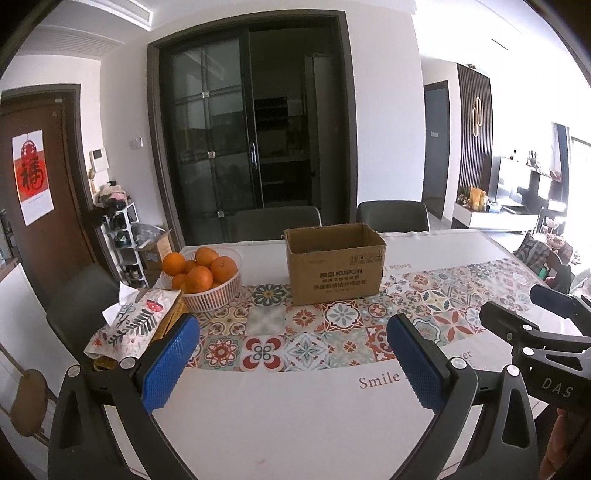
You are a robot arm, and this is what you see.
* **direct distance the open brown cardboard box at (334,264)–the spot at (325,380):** 257 millimetres
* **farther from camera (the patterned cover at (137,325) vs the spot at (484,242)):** The spot at (484,242)
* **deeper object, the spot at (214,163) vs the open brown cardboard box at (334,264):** The spot at (214,163)
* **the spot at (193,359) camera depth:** 430 millimetres
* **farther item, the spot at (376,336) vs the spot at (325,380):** The spot at (376,336)
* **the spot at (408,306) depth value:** 531 millimetres
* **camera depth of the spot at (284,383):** 380 millimetres
